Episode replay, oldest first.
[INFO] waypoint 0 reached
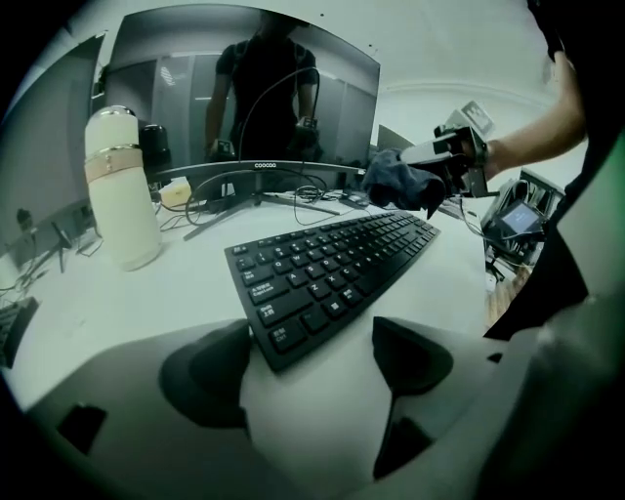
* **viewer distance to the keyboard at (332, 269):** 134 mm
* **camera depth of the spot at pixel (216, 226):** 255 mm
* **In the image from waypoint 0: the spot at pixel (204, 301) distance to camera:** 118 mm
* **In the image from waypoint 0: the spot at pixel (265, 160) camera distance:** 265 mm
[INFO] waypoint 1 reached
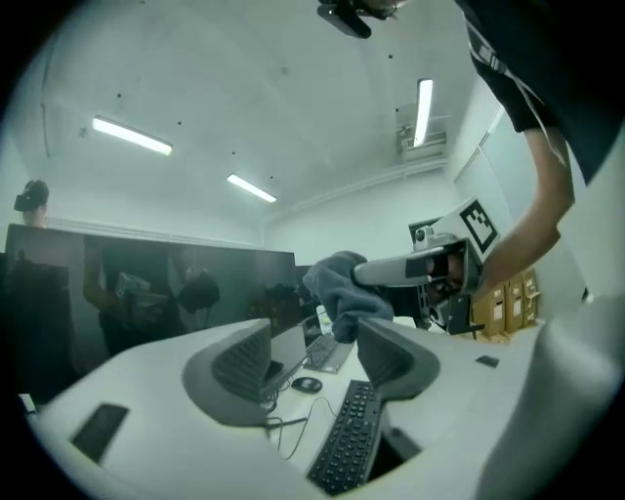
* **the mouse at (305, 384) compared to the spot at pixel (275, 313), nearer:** The spot at pixel (275, 313)
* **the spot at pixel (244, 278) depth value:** 302 mm
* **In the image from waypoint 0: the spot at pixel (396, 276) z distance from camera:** 152 mm
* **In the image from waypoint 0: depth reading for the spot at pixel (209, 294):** 126 mm
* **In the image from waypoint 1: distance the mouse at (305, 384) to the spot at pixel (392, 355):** 572 mm
